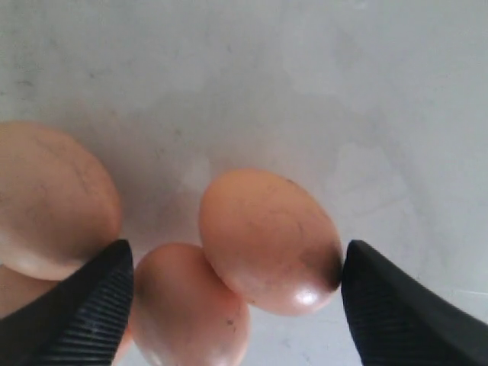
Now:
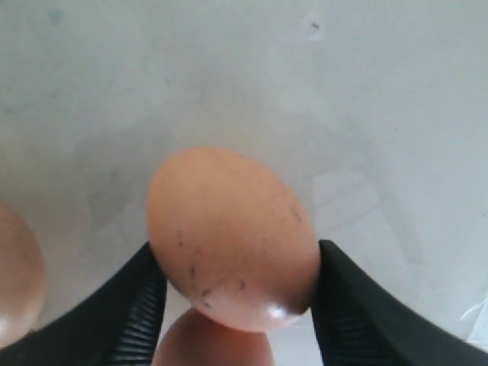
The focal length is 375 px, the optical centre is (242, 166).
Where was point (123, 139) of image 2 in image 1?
[186, 101]
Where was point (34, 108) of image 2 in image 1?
[113, 73]
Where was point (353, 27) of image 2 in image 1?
out of view
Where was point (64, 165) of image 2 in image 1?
[136, 123]
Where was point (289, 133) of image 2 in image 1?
[334, 96]
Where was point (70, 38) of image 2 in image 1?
[145, 10]
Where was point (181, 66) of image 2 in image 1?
[239, 34]
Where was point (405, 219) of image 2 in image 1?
[441, 179]
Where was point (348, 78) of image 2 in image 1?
[391, 43]
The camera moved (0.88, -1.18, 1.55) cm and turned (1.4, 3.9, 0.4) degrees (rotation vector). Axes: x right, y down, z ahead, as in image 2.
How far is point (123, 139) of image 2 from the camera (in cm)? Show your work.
Match in image 1: (186, 101)
Lens distortion: small
Corrected for the turn = (186, 101) rotated by (-1.4, -3.9, -0.4) degrees = (159, 110)
Disparity in x = 159 − 123 = 36 px
Pixels from centre = 159 − 242 = -83 px
Depth = (focal length × move right − pixels from centre × move ahead) ÷ disparity = (375 × 0.88 − (-83) × 1.55) ÷ 36 = (330 − (-128.65)) ÷ 36 = 458.65 ÷ 36 = 12.7 cm
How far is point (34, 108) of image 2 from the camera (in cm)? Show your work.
Match in image 1: (113, 73)
Lens distortion: small
Corrected for the turn = (113, 73) rotated by (-1.4, -3.9, -0.4) degrees = (84, 81)
Disparity in x = 84 − 34 = 50 px
Pixels from centre = 84 − 242 = -158 px
Depth = (focal length × move right − pixels from centre × move ahead) ÷ disparity = (375 × 0.88 − (-158) × 1.55) ÷ 50 = (330 − (-244.9)) ÷ 50 = 574.9 ÷ 50 = 11.5 cm
